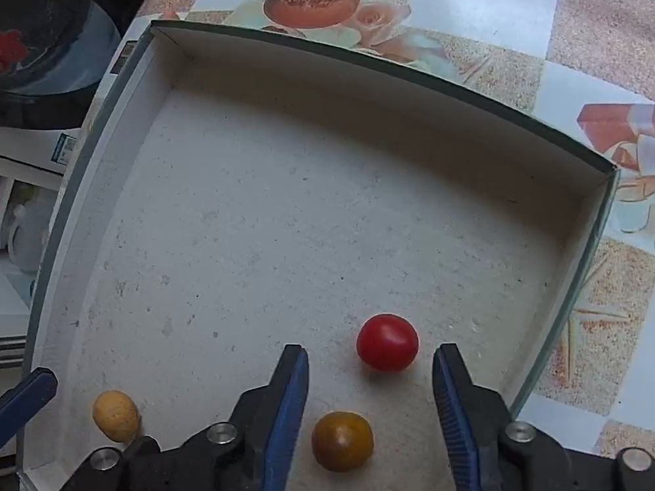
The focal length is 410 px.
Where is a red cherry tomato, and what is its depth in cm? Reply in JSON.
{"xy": [387, 341], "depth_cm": 12.7}
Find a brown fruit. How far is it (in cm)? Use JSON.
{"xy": [343, 442], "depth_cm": 12.6}
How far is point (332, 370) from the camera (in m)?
0.148
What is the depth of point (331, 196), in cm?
15.5
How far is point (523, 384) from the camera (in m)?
0.105
